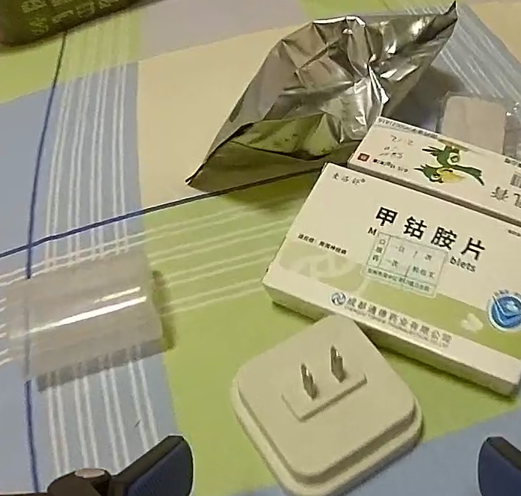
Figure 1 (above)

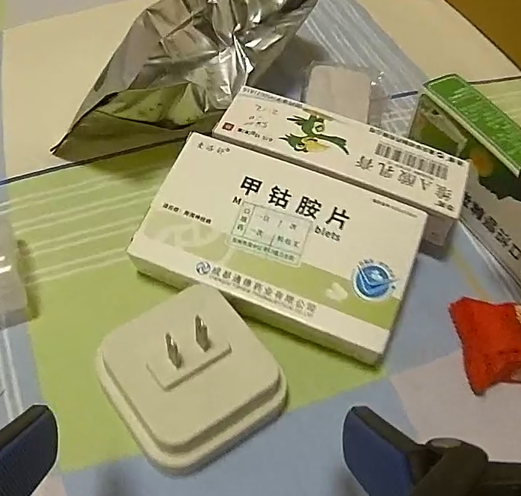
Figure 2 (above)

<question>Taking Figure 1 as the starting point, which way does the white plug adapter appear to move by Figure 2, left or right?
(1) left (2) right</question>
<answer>(1)</answer>
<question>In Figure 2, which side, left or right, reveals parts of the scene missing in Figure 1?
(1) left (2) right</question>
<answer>(2)</answer>
